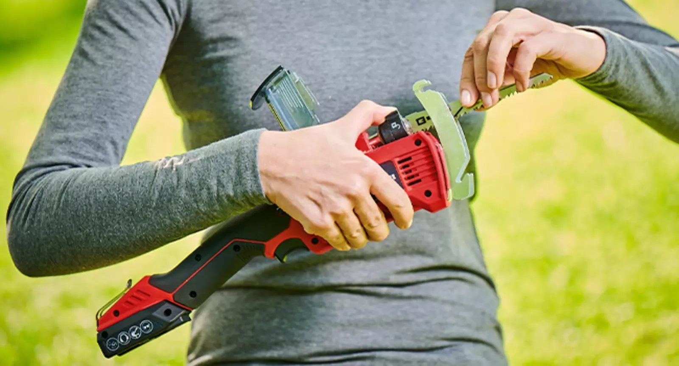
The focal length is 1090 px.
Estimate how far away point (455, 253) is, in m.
1.09
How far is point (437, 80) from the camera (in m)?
1.08
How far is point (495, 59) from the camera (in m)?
0.96
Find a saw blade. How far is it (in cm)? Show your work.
Pixel: (461, 111)
Opposite edges: (412, 125), (551, 77)
Span in pixels = √((551 - 412)² + (125 - 77)²) = 147 px
Real span ≈ 13.5 cm
Depth = focal length · real span / span in pixels = 1090 · 13.5 / 147 = 100.1 cm
